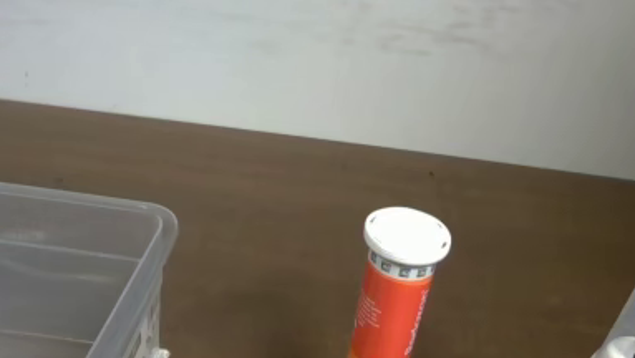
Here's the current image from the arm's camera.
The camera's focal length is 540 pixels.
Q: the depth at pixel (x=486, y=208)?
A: 20.9 inches from the camera.
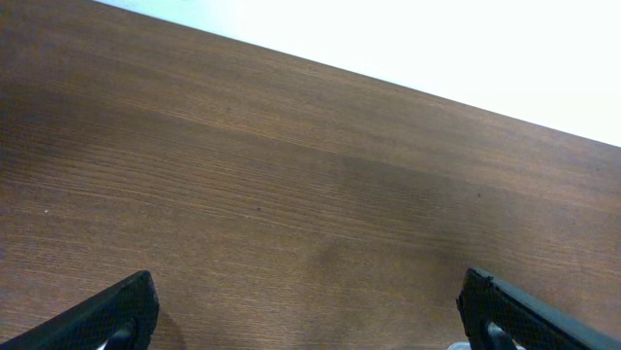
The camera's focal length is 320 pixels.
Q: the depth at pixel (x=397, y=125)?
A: 17.6 inches from the camera.
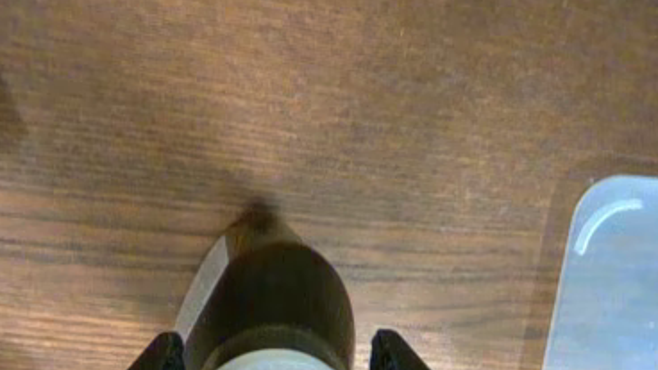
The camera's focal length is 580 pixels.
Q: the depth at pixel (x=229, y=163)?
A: 7.0 inches from the camera.
